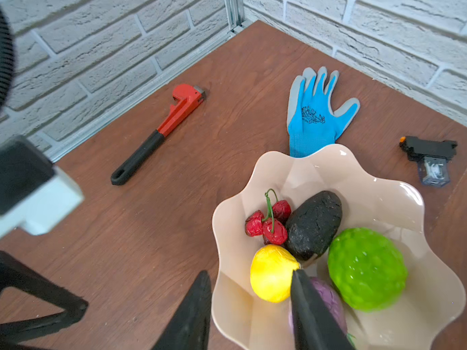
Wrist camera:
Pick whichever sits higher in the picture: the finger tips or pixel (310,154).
pixel (310,154)
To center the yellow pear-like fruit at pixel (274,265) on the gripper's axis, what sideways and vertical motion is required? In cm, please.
right: 2.6 and down: 12.2
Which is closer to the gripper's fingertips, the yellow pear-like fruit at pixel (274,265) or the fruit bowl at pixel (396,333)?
yellow pear-like fruit
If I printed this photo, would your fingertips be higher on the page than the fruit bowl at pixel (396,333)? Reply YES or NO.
YES
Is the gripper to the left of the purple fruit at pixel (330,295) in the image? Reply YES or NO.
YES
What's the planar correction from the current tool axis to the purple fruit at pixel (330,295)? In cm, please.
right: 8.0 and down: 13.2
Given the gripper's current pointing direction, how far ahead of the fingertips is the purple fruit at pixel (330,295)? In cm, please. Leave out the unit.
7.9
